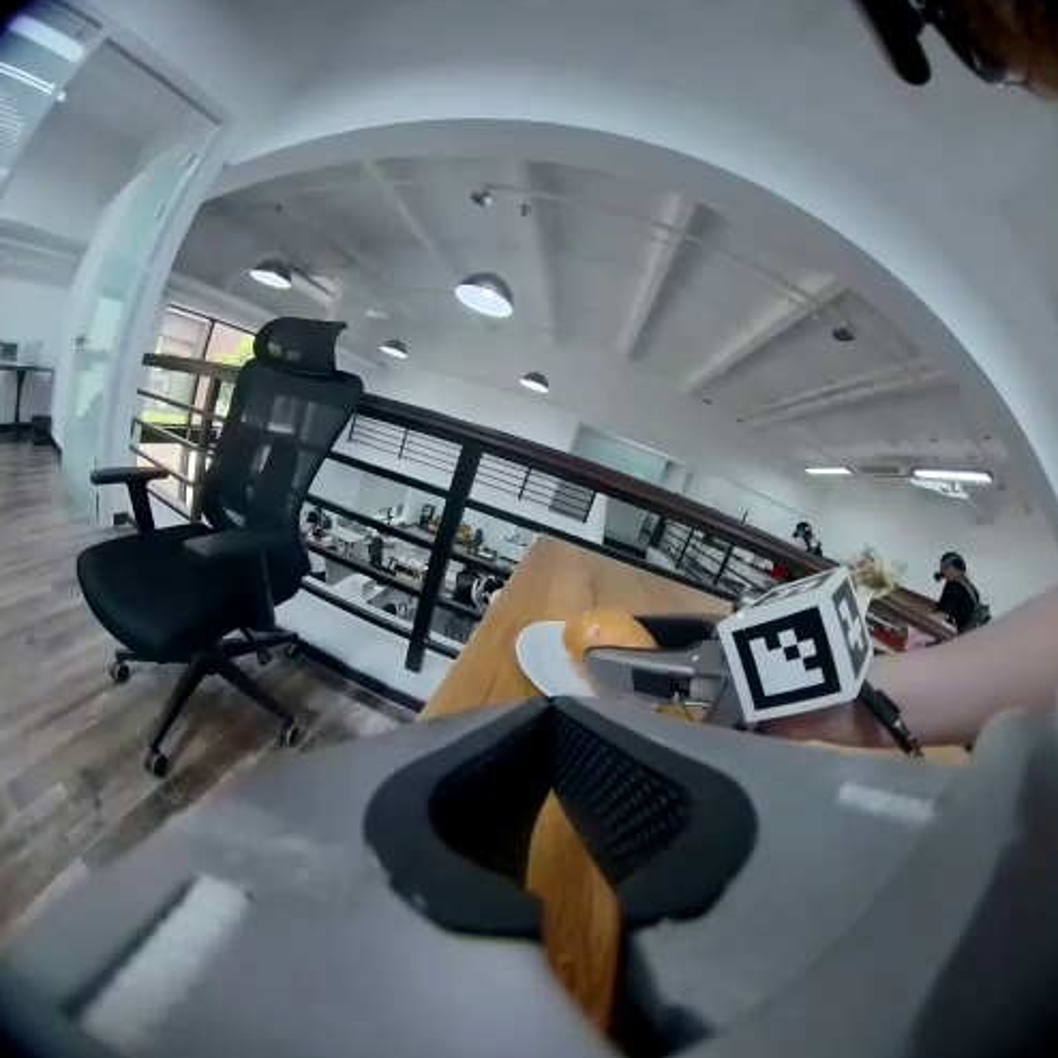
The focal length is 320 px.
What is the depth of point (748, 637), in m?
0.161
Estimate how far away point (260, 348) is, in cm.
71.3
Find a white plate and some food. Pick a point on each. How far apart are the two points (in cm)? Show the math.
White plate: pixel (542, 656), depth: about 30.0 cm
Food: pixel (590, 628), depth: about 28.2 cm
Gap in the image plane: about 5.3 cm
Depth gap = 30.0 - 28.2 = 1.8 cm
Straight-line distance = sqrt(gap in the image plane^2 + depth gap^2) = sqrt(5.3^2 + 1.8^2) = 5.6 cm
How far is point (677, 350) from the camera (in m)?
4.477
